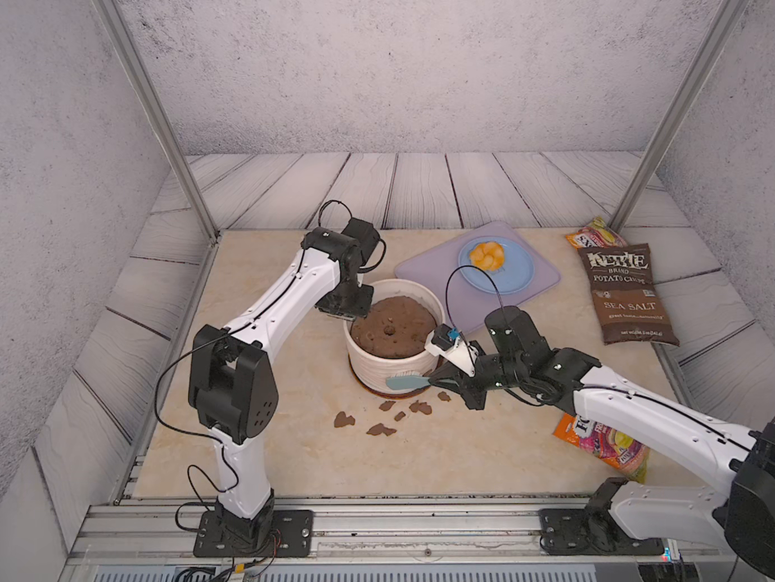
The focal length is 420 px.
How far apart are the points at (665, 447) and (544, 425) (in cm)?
40.7
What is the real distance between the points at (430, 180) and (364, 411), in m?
0.610
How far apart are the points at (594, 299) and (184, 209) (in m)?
1.092
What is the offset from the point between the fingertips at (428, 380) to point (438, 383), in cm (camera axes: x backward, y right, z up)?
1.4, 1.7, -0.2
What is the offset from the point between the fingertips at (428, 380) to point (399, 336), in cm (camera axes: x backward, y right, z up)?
-11.1, -5.2, 6.0
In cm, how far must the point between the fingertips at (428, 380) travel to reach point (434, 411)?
16.1
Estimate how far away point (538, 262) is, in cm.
114.9
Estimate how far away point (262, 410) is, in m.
0.516
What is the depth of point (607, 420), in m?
0.536
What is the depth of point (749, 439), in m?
0.439
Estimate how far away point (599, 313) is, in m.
1.038
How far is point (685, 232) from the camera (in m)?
0.968
